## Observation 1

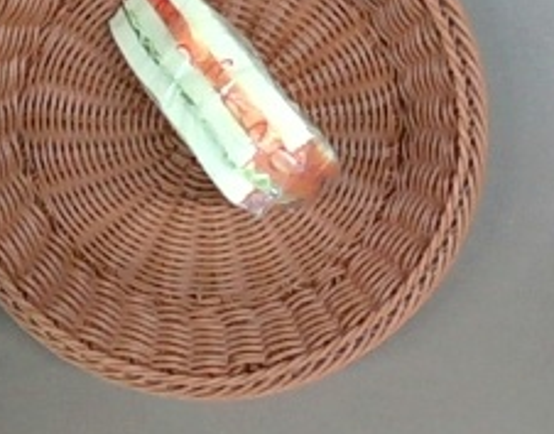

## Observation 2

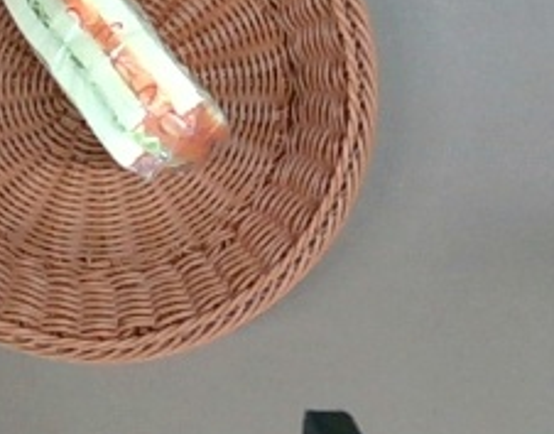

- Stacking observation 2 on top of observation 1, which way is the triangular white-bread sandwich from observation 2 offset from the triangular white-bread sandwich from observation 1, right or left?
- left
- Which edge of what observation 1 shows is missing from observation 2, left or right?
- left
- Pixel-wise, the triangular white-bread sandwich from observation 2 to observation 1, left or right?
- right
